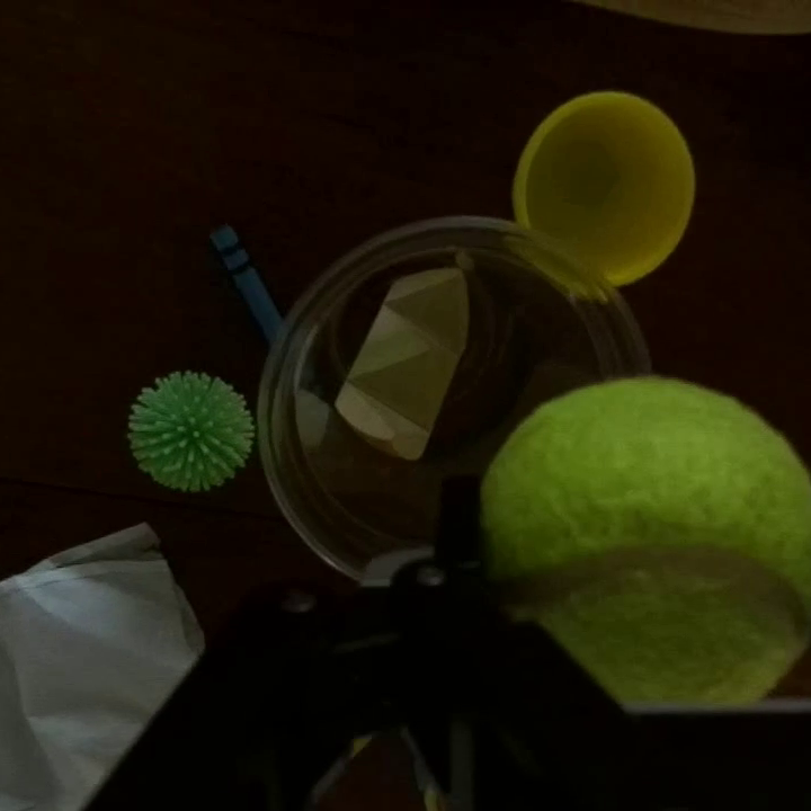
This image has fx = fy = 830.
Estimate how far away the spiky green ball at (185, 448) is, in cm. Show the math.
Actual size ≈ 3.9 cm
Opposite edges: (176, 489), (204, 374)
Apparent size = √((204 - 176)² + (489 - 374)²) = 118 px
Distance = focal length × actual size / apparent size = 830 × 3.9 / 118 = 27.4 cm
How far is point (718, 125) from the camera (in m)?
0.30
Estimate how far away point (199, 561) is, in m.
0.31
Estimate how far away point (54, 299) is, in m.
0.27
